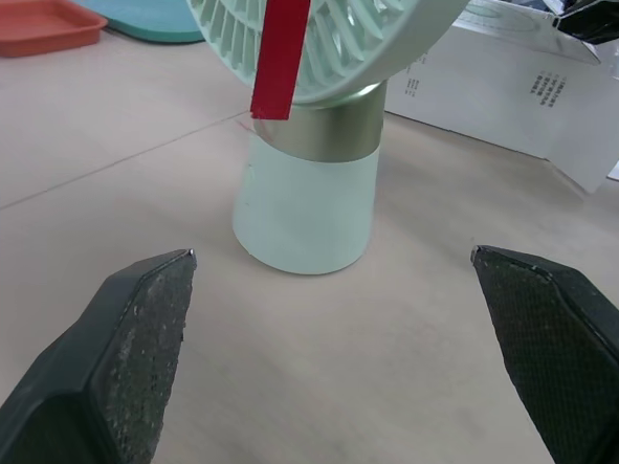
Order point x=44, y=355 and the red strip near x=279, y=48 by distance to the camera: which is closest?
point x=44, y=355
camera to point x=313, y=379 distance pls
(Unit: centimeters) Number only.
17
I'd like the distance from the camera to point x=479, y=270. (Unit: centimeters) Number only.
10
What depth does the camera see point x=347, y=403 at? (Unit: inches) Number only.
6
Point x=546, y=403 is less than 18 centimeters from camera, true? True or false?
true
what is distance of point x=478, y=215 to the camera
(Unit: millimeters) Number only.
278
